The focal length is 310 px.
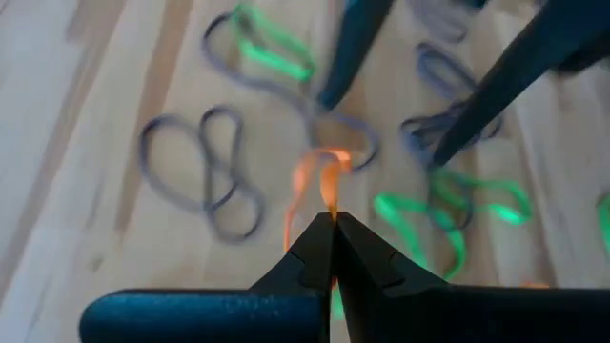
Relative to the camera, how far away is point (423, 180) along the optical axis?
0.684 feet

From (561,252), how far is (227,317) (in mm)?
255

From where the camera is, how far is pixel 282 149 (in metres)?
0.20

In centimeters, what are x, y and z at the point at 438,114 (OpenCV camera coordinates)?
(9.9, -4.5, 23.1)

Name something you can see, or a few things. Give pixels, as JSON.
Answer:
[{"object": "orange rubber band", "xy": [319, 177]}]

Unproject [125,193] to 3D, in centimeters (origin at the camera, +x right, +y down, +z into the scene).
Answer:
(-10.0, 1.1, 16.8)

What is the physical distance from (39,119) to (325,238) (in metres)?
0.19

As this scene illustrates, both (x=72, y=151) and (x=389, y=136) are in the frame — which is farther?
(x=389, y=136)

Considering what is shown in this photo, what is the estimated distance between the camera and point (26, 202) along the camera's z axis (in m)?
0.16

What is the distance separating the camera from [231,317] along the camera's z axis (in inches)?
1.39

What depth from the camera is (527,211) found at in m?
0.21

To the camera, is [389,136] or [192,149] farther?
[389,136]

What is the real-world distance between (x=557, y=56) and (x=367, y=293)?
97 millimetres

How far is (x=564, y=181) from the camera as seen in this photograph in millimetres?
233

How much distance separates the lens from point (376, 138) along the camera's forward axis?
0.21 meters

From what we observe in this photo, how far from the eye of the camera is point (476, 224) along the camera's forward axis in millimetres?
204
